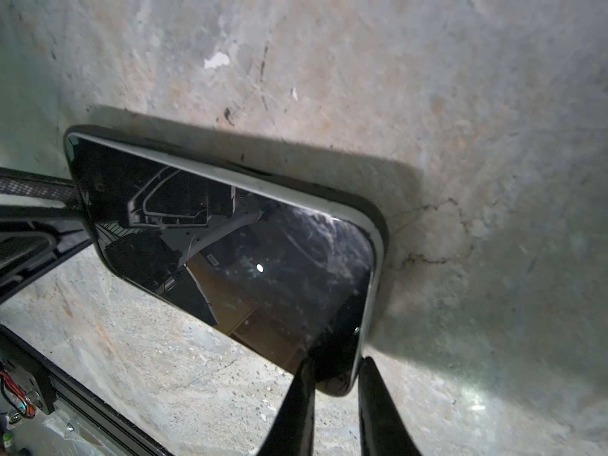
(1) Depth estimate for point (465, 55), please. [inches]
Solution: Roughly 2.3 in
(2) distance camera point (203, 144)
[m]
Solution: Roughly 0.108 m
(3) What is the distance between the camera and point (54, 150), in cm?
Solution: Roughly 15.8 cm
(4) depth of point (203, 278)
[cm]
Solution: Roughly 11.8 cm
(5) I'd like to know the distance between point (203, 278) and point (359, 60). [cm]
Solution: Roughly 9.9 cm
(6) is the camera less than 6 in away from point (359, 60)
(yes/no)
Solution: Yes
